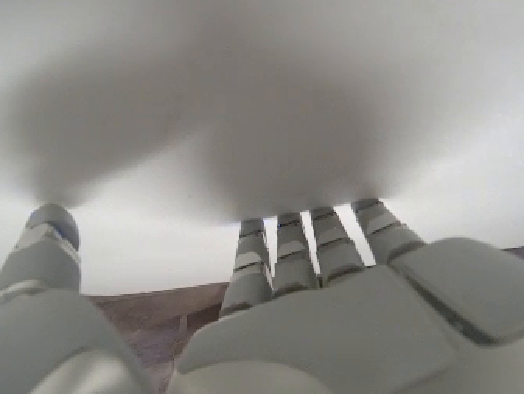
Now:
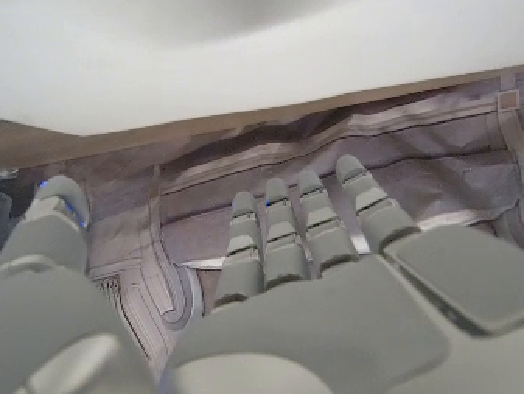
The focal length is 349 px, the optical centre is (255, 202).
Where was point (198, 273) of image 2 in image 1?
out of view
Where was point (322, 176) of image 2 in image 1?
hidden
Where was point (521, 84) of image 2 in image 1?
out of view
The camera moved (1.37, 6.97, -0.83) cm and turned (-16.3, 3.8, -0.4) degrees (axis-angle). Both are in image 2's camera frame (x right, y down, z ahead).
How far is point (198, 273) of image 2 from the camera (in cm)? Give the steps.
Same point in image 1: out of view, so can't triangulate
Estimated depth ≈ 64.2 cm
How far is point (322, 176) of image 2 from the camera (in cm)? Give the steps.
Same point in image 1: hidden, so can't triangulate
Estimated depth ≈ 55.4 cm
